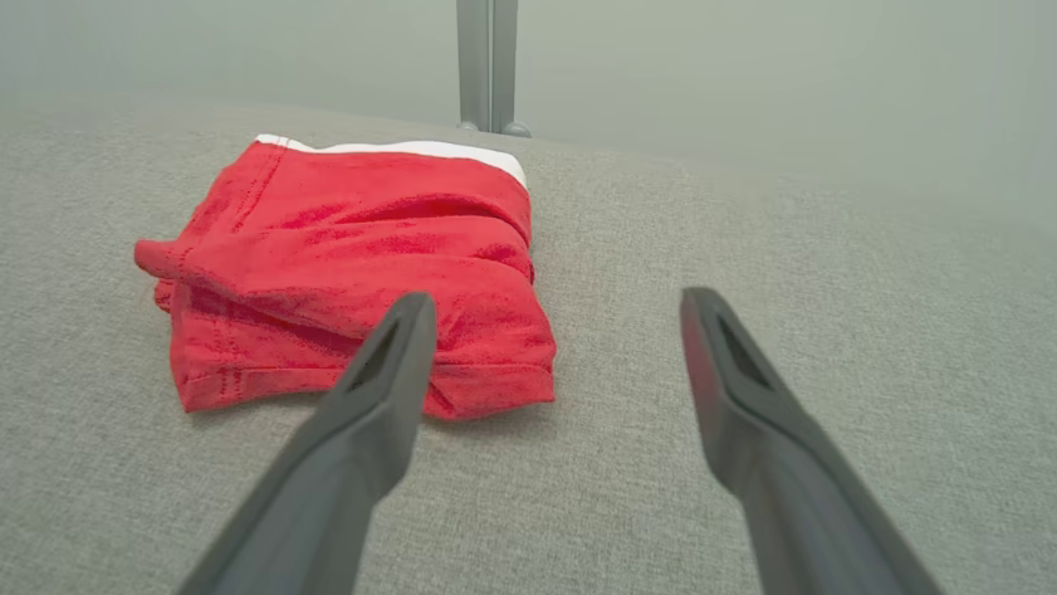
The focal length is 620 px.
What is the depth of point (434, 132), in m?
0.49
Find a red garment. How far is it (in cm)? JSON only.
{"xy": [332, 228], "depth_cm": 27.1}
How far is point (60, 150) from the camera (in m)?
0.41
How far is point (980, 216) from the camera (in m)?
0.45
